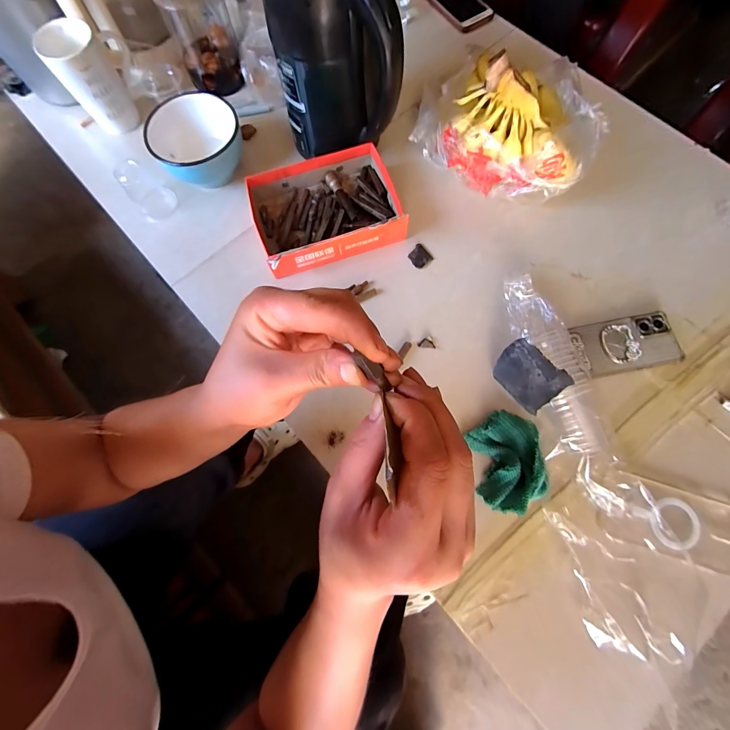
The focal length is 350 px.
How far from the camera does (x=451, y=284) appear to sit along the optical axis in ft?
1.678

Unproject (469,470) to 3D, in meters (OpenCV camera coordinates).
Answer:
(0.049, 0.049, 0.161)

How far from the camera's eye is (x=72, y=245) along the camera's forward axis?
102.9 cm

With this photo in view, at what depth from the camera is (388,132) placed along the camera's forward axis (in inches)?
23.43

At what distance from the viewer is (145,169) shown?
0.550m

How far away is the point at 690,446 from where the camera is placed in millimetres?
446

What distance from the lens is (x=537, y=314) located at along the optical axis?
44.8 centimetres

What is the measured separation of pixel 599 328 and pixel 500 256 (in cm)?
17.0

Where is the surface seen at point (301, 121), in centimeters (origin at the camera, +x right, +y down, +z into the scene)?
(-9.5, -36.2, 51.4)

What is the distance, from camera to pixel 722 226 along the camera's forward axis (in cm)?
53.3

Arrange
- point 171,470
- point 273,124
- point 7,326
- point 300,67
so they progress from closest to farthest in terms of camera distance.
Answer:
point 171,470 → point 300,67 → point 273,124 → point 7,326

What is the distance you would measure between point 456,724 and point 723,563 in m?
0.646

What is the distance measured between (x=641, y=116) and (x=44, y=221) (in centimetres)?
151.2

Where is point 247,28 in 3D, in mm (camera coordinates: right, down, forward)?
(-198, -569, 584)

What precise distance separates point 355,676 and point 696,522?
438mm

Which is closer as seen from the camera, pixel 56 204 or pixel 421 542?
pixel 421 542

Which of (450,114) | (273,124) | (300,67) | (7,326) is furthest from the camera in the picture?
(7,326)

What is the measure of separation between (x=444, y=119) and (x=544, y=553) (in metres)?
0.599

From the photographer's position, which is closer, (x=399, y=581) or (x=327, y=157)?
(x=399, y=581)

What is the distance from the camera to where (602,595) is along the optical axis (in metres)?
0.390

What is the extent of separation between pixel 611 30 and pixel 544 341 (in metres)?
0.948

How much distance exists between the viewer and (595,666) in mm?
379

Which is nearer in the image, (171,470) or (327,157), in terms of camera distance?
(171,470)
